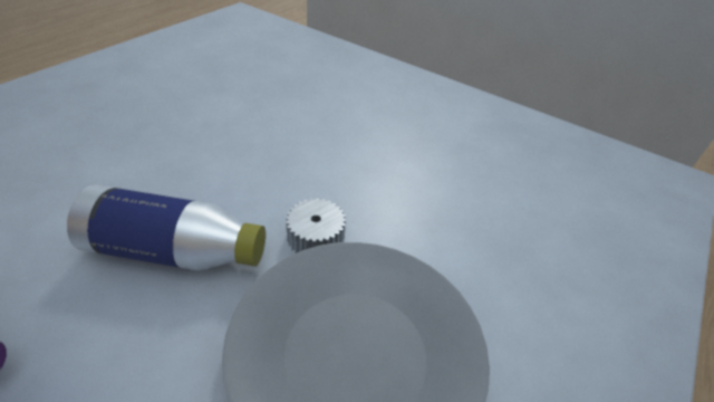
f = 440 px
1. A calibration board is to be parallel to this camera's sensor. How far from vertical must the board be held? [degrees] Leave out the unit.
43
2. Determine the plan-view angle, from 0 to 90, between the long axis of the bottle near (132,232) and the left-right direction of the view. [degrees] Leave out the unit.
9
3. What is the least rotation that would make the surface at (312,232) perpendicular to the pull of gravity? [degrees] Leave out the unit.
0
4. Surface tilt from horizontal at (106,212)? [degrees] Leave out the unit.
27
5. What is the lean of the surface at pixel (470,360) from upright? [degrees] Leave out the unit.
63
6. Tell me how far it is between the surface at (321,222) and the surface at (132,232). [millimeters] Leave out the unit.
133
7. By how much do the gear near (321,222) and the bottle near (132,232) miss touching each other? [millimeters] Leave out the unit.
17
